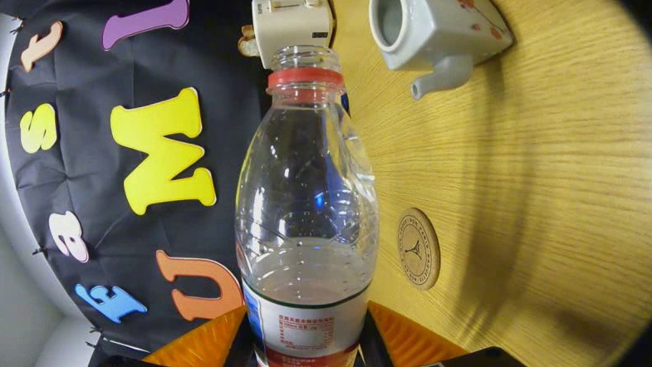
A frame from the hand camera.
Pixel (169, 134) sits 0.563 metres from the camera.
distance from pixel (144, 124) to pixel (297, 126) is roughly 0.670 metres
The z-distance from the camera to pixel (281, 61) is 0.095 metres.
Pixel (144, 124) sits 0.551 metres from the camera.
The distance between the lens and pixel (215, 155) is 0.580 metres.
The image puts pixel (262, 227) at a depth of 0.088 metres.
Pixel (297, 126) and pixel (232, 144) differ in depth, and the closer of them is pixel (297, 126).
